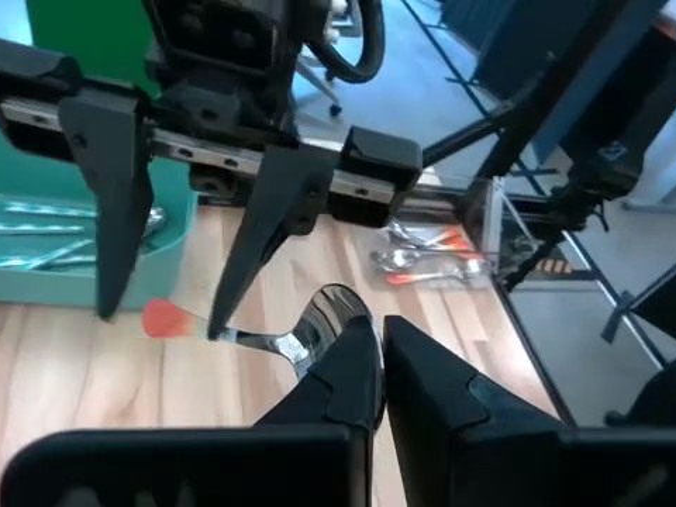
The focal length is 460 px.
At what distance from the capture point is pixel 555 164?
2.869 m

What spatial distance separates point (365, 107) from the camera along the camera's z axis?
2.717m

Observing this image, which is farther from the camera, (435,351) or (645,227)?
(645,227)

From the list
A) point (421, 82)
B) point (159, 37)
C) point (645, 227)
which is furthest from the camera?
point (421, 82)

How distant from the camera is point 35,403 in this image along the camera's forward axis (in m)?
0.411

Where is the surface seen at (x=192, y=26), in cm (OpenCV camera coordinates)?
(-5.5, -8.6, 17.2)

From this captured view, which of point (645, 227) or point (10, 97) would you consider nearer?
point (10, 97)

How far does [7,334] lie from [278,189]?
0.413 metres

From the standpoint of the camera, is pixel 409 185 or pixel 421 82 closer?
pixel 409 185

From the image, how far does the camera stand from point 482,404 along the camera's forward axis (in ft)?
0.210

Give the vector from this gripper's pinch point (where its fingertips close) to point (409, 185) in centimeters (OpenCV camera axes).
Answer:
(2.2, -5.1, 9.8)

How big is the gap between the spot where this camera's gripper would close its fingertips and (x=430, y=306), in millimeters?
542

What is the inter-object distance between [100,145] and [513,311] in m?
0.627

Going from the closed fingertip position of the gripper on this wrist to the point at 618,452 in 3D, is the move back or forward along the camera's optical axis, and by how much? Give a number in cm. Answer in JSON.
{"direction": "back", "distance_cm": 7.4}

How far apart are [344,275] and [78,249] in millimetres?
328

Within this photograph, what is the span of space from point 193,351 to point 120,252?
1.139ft

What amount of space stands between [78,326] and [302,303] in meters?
0.249

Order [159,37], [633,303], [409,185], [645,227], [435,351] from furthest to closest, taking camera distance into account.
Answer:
[645,227], [633,303], [409,185], [159,37], [435,351]

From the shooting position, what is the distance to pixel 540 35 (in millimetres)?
2833

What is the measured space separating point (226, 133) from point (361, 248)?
1.591 ft

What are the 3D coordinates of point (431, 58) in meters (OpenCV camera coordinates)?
(0.731, -1.522, 3.568)

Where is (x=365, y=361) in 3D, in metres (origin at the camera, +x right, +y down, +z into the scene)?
(0.005, 0.019, 0.079)

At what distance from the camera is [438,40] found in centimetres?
384.2

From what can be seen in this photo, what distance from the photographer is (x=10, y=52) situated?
0.555ft

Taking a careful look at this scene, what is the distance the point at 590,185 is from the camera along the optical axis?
0.805 meters

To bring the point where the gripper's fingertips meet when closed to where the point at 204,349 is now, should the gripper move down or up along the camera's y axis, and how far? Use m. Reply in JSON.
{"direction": "down", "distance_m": 0.085}

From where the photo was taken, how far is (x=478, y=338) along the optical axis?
2.038 feet
